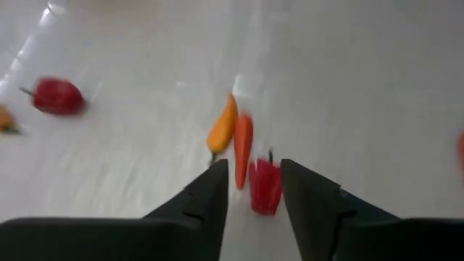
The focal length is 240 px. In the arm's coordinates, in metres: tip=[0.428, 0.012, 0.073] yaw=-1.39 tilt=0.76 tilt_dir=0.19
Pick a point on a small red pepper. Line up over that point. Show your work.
Small red pepper: pixel (264, 185)
Spot straight below the gripper: (249, 193)
Gap right in the picture: about 0.011 m
Gap up in the picture: about 0.003 m
Picture right, in the arm's axes = (cos(yaw), sin(yaw)) = (cos(-1.39), sin(-1.39)) = (0.180, -0.984)
Picture up, in the arm's axes = (-sin(yaw), cos(yaw)) = (0.984, 0.180)
Move = gap right * picture right + gap up * picture up = 0.011 * (0.180, -0.984) + 0.003 * (0.984, 0.180) = (0.005, -0.010) m
Goal = tip + move = (0.428, 0.012) + (0.005, -0.010) = (0.433, 0.002) m
Length of the move = sqrt(0.005^2 + (-0.010)^2) = 0.011 m
Lined up already (within 0.02 m)? 0.011 < 0.02, so yes
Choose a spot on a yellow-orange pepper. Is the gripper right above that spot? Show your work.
Yellow-orange pepper: pixel (222, 127)
Spot straight below the gripper: (249, 193)
Gap right in the picture: about -0.019 m
Gap up in the picture: about 0.050 m
Picture right, in the arm's axes = (cos(yaw), sin(yaw)) = (cos(-1.39), sin(-1.39)) = (0.180, -0.984)
Picture up, in the arm's axes = (-sin(yaw), cos(yaw)) = (0.984, 0.180)
Move = gap right * picture right + gap up * picture up = -0.019 * (0.180, -0.984) + 0.050 * (0.984, 0.180) = (0.046, 0.028) m
Goal = tip + move = (0.428, 0.012) + (0.046, 0.028) = (0.474, 0.040) m
Length of the move = sqrt(0.046^2 + 0.028^2) = 0.054 m
Lined up (within 0.02 m)? 0.054 >= 0.02, so no
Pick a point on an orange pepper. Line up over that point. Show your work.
Orange pepper: pixel (243, 147)
Spot straight below the gripper: (249, 193)
Gap right in the picture: about -0.004 m
Gap up in the picture: about 0.034 m
Picture right, in the arm's axes = (cos(yaw), sin(yaw)) = (cos(-1.39), sin(-1.39)) = (0.180, -0.984)
Picture up, in the arm's axes = (-sin(yaw), cos(yaw)) = (0.984, 0.180)
Move = gap right * picture right + gap up * picture up = -0.004 * (0.180, -0.984) + 0.034 * (0.984, 0.180) = (0.033, 0.010) m
Goal = tip + move = (0.428, 0.012) + (0.033, 0.010) = (0.461, 0.022) m
Length of the move = sqrt(0.033^2 + 0.010^2) = 0.034 m
Lined up already (within 0.02 m)? 0.034 >= 0.02, so no
